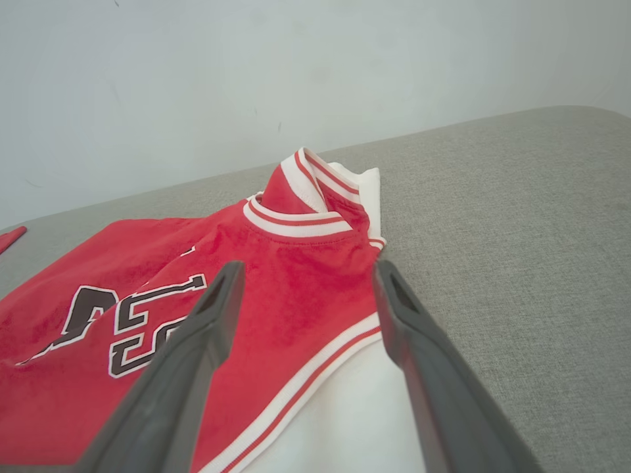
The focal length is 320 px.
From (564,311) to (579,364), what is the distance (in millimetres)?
32

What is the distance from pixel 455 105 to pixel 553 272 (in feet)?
1.349

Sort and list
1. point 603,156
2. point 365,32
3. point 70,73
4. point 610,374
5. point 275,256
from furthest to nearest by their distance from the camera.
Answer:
point 70,73 → point 365,32 → point 603,156 → point 275,256 → point 610,374

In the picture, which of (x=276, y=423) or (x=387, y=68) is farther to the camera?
(x=387, y=68)

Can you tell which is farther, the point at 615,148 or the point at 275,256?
the point at 615,148

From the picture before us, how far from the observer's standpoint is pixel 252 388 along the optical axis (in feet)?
0.613

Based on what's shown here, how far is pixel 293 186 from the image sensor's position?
0.763ft

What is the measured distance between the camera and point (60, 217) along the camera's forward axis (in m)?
0.475

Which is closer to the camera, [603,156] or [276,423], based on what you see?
[276,423]

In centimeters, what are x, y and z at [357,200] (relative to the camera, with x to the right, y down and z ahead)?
(3.3, -2.8, 25.0)

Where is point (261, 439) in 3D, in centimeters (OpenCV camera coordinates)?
(-2.9, 10.9, 17.0)

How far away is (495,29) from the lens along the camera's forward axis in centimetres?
45.6

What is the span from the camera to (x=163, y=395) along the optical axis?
63 millimetres

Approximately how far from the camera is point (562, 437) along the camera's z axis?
0.456 ft

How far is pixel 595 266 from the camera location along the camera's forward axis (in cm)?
19.6

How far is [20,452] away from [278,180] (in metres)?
0.232

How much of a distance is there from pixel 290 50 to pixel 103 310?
0.437 m

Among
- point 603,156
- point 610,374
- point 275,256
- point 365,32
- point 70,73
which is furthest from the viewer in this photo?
point 70,73

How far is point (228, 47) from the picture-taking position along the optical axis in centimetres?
49.2

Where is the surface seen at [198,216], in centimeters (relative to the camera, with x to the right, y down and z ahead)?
(-12.9, -2.2, 35.4)

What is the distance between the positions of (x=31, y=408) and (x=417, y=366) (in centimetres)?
25.3

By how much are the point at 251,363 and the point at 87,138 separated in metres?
0.614

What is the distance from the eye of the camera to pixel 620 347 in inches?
6.22
